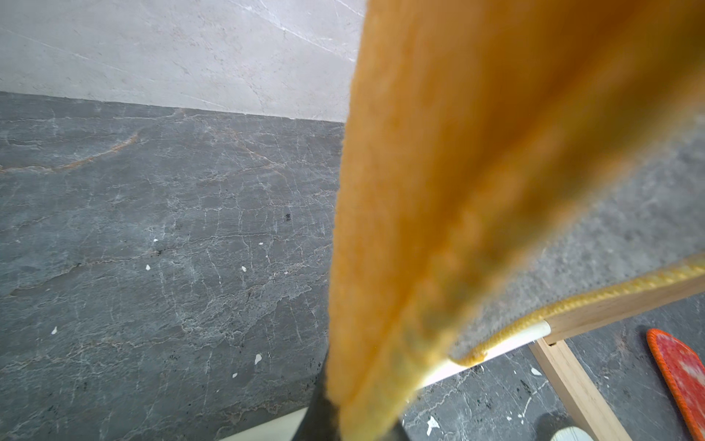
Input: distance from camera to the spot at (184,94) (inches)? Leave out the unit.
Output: 13.0
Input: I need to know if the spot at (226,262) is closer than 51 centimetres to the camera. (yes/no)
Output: Yes
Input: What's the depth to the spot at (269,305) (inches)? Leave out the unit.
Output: 8.0
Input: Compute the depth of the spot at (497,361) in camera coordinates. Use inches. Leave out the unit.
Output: 8.4
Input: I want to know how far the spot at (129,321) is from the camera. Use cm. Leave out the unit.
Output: 17.5
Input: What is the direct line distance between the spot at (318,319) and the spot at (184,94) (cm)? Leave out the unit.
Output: 32.6
